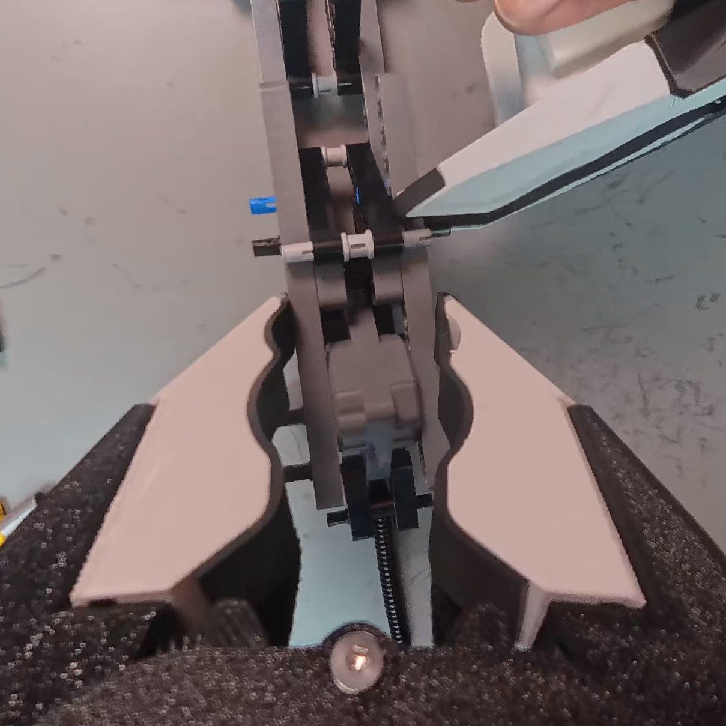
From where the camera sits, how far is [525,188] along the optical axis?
123 millimetres

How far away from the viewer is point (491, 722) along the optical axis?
0.157 feet

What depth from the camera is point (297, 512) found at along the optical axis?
7.48 inches

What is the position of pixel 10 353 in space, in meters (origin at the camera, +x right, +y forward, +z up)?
(-0.122, 0.169, 0.003)

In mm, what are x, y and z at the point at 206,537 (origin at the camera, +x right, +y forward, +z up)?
(-22, 70, -25)

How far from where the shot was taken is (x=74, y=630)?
0.194 ft

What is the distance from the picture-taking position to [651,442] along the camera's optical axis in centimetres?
20.2

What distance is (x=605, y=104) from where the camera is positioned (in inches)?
4.11

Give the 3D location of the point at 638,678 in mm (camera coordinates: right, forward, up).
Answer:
(30, 54, -35)

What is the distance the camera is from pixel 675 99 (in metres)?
0.101

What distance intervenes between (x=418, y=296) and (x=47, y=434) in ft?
0.462

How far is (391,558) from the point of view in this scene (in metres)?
0.192

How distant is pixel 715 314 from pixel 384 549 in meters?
0.165

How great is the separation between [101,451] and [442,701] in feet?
0.215

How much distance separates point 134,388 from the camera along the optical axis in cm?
17.5
